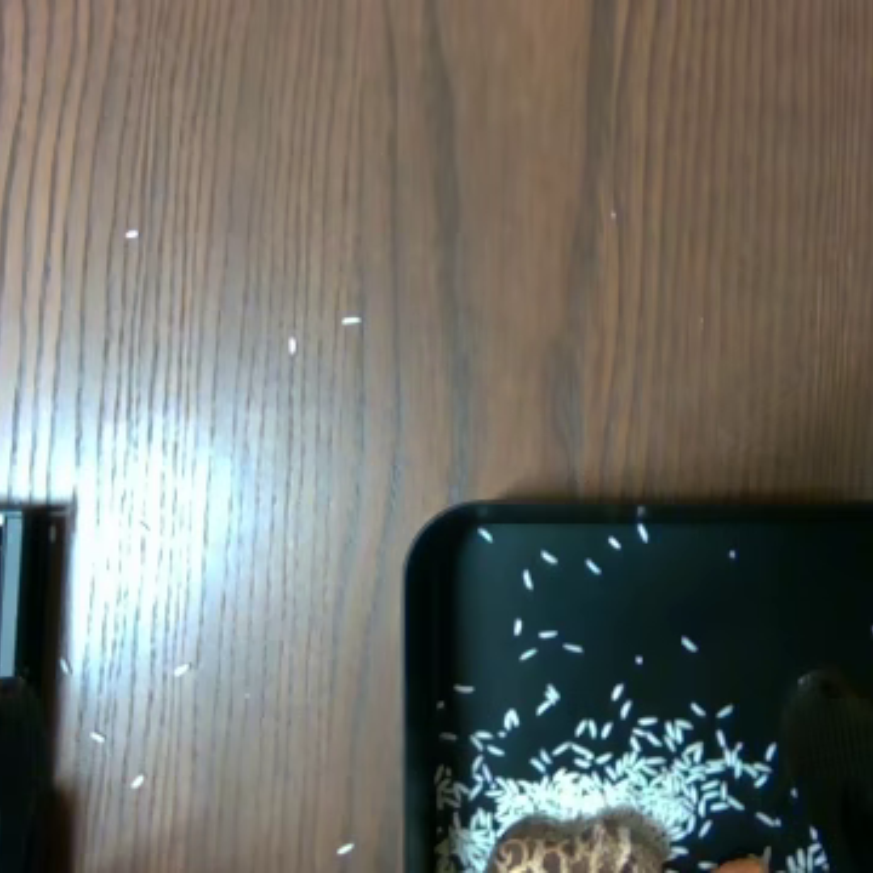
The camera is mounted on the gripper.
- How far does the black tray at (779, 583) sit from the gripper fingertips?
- Distance from the claw tips to the black tray is estimated at 23 centimeters.
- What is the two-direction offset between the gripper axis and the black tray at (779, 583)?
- Aligning the claw with the black tray at (779, 583) in the tool frame takes 13 centimeters right and 10 centimeters down.
